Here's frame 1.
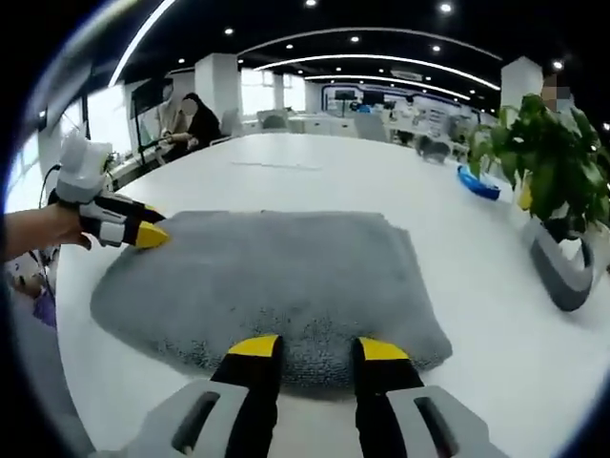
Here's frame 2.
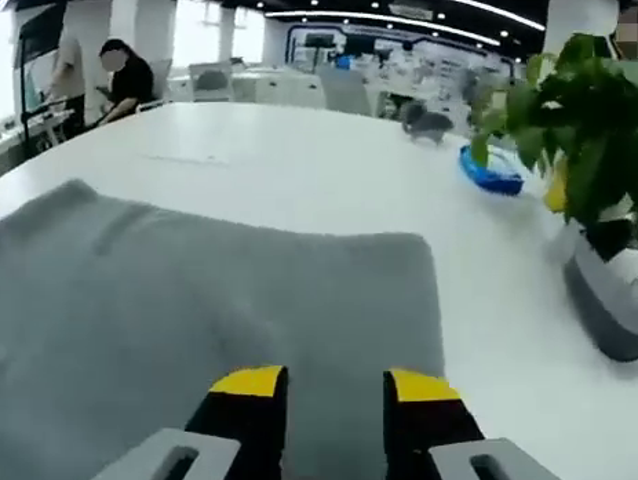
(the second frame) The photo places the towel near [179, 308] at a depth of 19.9cm.
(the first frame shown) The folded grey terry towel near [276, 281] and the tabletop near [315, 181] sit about 28.3cm from each other.
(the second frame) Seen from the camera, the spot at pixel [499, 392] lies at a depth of 15.1cm.
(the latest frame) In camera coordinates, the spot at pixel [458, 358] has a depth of 17.8cm.
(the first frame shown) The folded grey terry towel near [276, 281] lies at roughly 12.9cm from the camera.
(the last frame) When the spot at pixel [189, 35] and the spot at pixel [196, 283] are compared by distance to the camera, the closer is the spot at pixel [196, 283].
